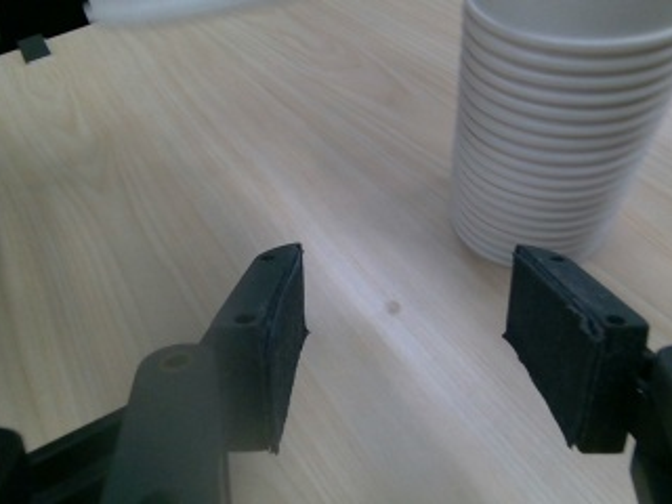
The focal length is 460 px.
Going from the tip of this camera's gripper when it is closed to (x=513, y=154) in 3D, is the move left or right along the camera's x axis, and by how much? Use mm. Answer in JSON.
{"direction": "right", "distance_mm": 44}

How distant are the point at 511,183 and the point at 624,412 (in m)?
0.104

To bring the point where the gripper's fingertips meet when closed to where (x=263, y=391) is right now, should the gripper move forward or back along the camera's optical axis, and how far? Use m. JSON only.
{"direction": "back", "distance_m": 0.038}

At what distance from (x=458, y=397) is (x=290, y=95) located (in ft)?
0.730

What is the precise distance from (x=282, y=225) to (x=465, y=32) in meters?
0.121

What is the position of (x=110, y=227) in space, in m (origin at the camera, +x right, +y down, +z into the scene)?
(-0.117, -0.013, 0.245)

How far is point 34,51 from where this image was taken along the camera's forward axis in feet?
1.314

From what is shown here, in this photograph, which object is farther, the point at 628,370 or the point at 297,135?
the point at 297,135

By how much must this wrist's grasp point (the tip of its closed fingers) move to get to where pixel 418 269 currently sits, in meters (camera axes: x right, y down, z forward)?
(0.020, 0.001, 0.087)

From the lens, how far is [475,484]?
0.142m

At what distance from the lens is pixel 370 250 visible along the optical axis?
0.209 metres

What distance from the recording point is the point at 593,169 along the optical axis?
0.146m

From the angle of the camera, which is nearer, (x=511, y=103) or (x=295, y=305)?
(x=295, y=305)

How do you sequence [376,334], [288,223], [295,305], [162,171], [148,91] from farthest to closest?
1. [148,91]
2. [162,171]
3. [288,223]
4. [376,334]
5. [295,305]

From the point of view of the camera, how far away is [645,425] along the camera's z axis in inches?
2.63

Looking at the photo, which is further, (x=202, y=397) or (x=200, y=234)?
(x=200, y=234)

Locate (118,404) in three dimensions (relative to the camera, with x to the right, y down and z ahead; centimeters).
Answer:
(-8.3, 5.8, 18.0)

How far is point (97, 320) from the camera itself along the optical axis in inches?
8.17

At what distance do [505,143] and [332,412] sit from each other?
0.112 metres

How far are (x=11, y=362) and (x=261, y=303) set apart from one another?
178mm

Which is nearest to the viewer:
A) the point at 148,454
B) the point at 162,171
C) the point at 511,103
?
the point at 148,454

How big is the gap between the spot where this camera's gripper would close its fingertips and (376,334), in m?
0.075

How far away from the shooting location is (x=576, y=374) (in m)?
0.074

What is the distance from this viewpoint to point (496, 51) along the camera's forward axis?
0.436ft

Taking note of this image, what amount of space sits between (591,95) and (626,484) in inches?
4.68

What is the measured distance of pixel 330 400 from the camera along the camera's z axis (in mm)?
167

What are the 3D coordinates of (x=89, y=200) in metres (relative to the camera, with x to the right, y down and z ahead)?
(-0.136, -0.029, 0.262)
